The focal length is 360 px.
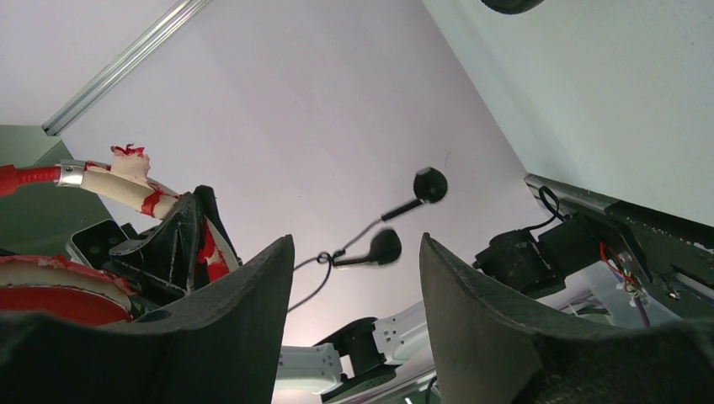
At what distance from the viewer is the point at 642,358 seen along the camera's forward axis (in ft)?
0.123

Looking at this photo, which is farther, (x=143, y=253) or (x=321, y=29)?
(x=321, y=29)

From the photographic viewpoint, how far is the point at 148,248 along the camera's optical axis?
299 mm

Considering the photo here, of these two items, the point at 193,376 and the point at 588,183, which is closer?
the point at 193,376

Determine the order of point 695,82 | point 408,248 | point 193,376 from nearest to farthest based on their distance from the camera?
1. point 193,376
2. point 695,82
3. point 408,248

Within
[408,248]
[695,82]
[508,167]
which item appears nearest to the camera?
[695,82]

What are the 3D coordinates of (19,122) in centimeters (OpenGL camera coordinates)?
(-82.1, 19.2, -86.7)

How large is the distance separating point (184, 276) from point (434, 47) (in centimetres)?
67.4

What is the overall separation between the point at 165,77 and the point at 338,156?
46.4 cm

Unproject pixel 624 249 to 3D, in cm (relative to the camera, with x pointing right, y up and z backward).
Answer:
(28.4, -5.1, -38.7)

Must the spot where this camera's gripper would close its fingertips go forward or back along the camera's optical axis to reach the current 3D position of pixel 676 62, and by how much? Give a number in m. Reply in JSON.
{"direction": "forward", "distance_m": 0.032}

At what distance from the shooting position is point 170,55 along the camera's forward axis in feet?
2.801

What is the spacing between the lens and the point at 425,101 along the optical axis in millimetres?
776

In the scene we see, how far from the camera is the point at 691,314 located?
0.332 metres

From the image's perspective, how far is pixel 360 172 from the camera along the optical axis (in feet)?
2.696

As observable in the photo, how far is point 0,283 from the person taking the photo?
0.485 ft

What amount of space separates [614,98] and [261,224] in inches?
30.10

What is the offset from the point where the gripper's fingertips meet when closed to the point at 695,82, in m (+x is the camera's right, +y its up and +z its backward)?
(0.167, 0.076, -0.028)

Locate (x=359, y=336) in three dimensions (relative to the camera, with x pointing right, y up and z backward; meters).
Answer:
(0.000, -0.207, -0.560)

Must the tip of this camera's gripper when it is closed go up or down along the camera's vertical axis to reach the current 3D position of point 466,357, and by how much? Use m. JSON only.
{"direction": "down", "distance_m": 0.020}

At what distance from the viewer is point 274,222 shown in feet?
2.867

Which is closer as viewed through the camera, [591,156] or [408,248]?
[591,156]

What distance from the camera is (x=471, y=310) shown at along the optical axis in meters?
0.082

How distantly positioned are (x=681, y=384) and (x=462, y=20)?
0.566 m

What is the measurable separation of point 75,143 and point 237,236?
50.0 centimetres

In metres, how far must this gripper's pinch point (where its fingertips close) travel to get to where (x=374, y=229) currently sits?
0.689

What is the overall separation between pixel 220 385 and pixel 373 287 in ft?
2.652
